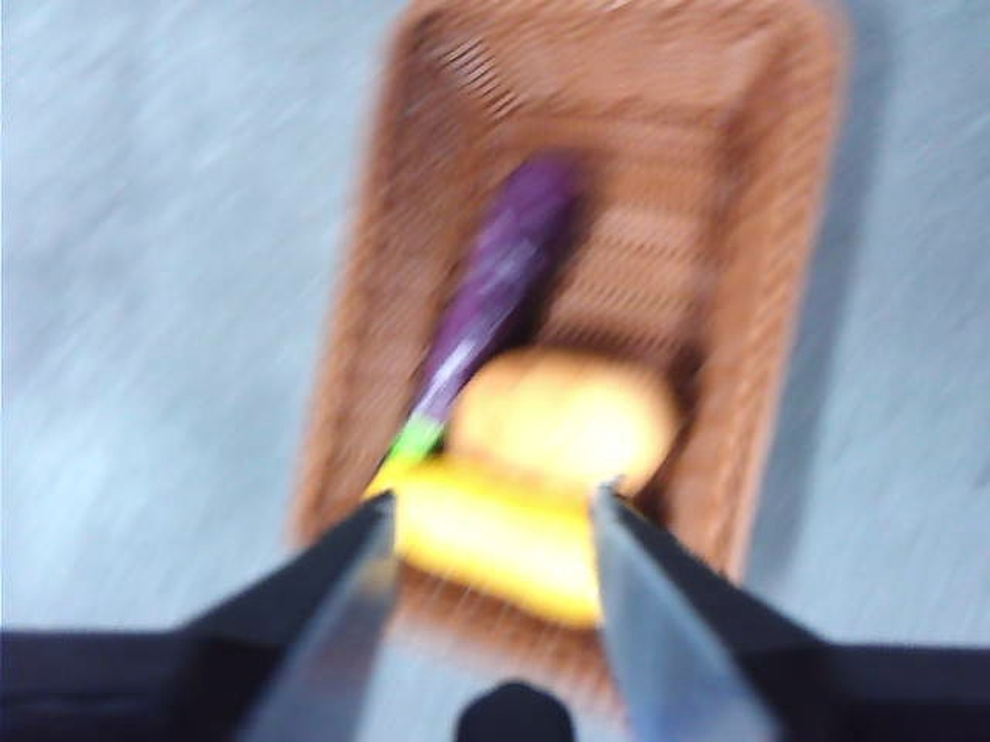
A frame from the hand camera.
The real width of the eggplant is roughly 33 mm.
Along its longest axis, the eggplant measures 145 mm.
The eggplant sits 298 mm from the camera.
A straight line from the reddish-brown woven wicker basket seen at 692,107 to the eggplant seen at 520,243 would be 106 mm long.
